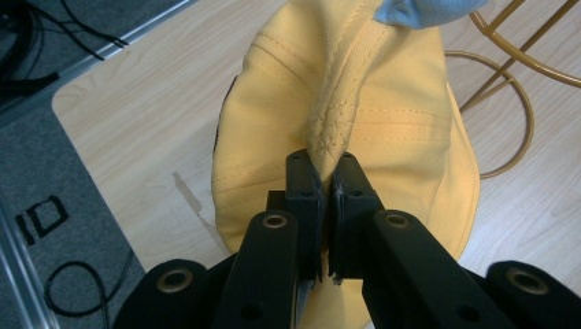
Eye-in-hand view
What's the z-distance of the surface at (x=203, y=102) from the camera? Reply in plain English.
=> The distance between the lens and the surface at (x=203, y=102) is 14 inches.
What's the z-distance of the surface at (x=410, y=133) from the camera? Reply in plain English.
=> The distance between the lens and the surface at (x=410, y=133) is 5 inches.
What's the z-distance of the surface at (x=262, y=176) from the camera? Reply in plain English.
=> The distance between the lens and the surface at (x=262, y=176) is 5 inches.
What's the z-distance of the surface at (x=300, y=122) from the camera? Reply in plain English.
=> The distance between the lens and the surface at (x=300, y=122) is 5 inches.
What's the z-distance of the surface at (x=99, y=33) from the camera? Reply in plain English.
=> The distance between the lens and the surface at (x=99, y=33) is 44 inches.
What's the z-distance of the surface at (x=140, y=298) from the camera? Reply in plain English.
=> The distance between the lens and the surface at (x=140, y=298) is 2 inches.
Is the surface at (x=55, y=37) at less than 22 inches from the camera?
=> No.
